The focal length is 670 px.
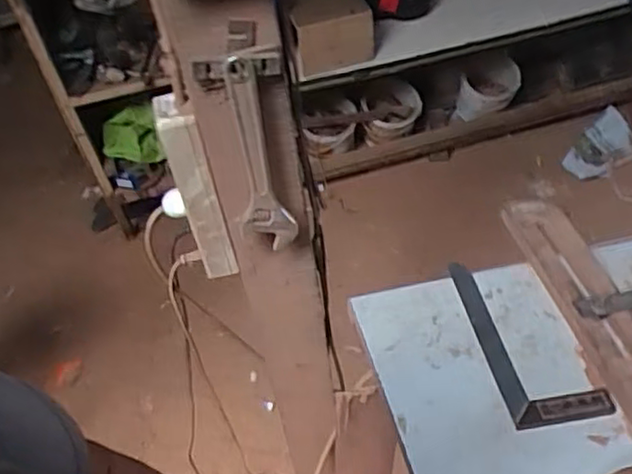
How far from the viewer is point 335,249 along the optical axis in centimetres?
204.0

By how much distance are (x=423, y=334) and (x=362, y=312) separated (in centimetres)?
8.1

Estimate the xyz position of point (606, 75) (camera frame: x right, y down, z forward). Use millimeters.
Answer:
(895, -496, 2058)

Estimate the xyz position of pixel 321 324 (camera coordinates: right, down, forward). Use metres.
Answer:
(0.007, 0.121, 0.920)

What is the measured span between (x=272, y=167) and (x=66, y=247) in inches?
63.19

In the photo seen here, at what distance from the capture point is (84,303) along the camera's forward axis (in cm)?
210.1

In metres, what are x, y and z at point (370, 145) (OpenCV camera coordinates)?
(0.173, -0.289, 2.116)

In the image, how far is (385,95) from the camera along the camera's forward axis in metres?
2.045

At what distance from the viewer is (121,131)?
6.063 feet

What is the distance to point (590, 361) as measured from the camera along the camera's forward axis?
77.3cm

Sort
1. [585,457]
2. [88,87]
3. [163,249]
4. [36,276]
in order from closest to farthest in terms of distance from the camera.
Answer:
[585,457] < [163,249] < [88,87] < [36,276]

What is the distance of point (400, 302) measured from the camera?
84.2cm

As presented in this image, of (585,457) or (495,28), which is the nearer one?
(585,457)

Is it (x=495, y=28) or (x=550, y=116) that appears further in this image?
(x=550, y=116)

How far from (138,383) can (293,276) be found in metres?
1.322

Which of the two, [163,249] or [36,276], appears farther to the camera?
[36,276]

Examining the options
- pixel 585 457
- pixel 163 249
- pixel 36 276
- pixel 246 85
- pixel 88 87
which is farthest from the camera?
pixel 36 276

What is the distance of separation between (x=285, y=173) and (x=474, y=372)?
12.48 inches

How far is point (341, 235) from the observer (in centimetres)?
205.0

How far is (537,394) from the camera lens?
74.9cm

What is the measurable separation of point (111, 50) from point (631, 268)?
1.406 metres

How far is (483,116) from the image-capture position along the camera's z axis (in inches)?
87.42

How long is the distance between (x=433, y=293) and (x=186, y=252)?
1.027ft
